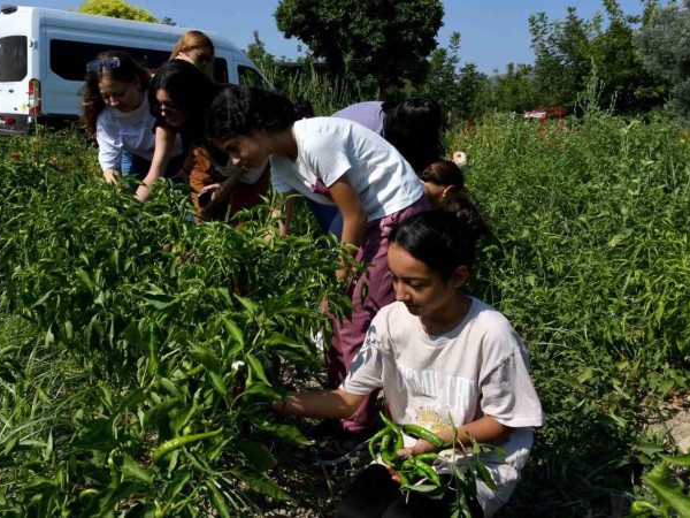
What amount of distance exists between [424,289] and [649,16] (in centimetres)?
1525

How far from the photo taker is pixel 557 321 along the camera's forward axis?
10.4ft

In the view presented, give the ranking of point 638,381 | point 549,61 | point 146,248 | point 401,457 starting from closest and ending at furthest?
point 401,457
point 146,248
point 638,381
point 549,61

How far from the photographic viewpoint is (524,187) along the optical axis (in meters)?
4.59

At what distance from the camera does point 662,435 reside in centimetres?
276

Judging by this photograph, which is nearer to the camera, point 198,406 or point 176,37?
point 198,406

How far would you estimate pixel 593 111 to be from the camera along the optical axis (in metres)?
6.15

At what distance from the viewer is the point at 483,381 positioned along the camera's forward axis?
2.05 m

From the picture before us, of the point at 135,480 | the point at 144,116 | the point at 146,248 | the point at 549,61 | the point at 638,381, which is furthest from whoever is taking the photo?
the point at 549,61

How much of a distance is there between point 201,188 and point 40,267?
1.59 meters

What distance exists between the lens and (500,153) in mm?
6118

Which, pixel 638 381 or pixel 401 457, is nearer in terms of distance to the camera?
pixel 401 457

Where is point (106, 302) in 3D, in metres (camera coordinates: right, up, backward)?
(-0.59, -0.11, -2.09)

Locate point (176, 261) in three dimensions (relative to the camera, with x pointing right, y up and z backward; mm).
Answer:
(-440, -7, -2189)

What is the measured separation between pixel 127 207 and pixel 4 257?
517mm

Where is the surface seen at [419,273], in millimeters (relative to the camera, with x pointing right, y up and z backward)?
(178, -35, -2029)

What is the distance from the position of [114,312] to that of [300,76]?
652cm

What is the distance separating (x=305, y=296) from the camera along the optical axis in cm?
200

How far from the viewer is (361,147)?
2.66 m

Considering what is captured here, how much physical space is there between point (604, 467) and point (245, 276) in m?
1.29

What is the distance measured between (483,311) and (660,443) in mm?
1006

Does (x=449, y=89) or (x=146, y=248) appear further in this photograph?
(x=449, y=89)

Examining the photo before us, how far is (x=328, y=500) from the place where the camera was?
249 centimetres
